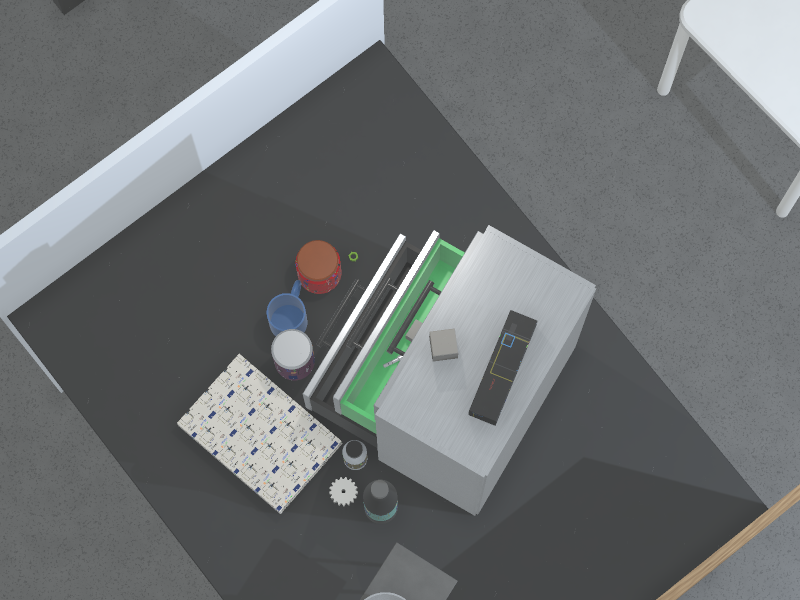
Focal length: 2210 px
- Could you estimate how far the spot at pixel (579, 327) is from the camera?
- 3.80 m.
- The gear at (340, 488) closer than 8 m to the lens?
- Yes.
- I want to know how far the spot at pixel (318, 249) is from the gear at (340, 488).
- 0.43 m.
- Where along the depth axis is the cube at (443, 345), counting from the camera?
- 3.55 m.
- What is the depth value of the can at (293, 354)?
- 3.95 m.
